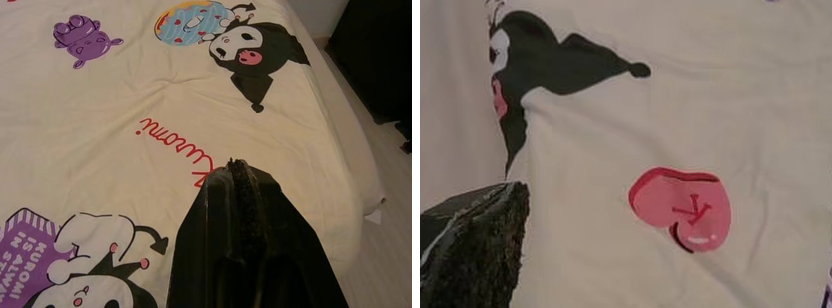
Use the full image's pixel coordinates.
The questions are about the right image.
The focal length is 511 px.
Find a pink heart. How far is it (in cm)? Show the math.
Location: (683, 209)
Endpoints: (643, 175), (728, 231)
Apparent span = √((728 − 643)² + (231 − 175)²) = 102 px
Physical span ≈ 7.2 cm
Depth = focal length × physical span ÷ apparent span = 511 × 7.2 ÷ 102 = 36.1 cm
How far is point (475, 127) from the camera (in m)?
0.493
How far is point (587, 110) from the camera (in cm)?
41.4
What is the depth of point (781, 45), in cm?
43.2
